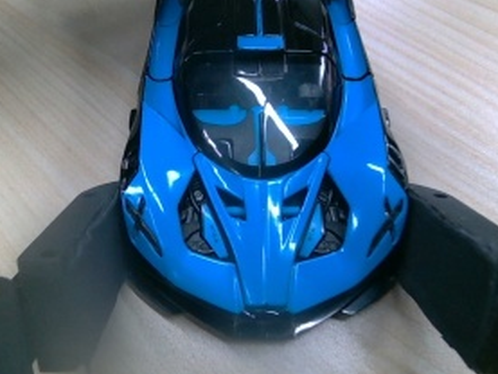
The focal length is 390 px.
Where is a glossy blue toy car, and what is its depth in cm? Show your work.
Position in the image: (265, 177)
Edge pixels: (124, 152), (398, 152)
Size in the image = 398 − 124 = 274 px
True size ≈ 6.6 cm
Depth = focal length × true size ÷ size in the image = 390 × 6.6 ÷ 274 = 9.4 cm
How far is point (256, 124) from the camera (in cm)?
9.7
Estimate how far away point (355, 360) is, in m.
0.09
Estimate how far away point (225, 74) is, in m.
0.10
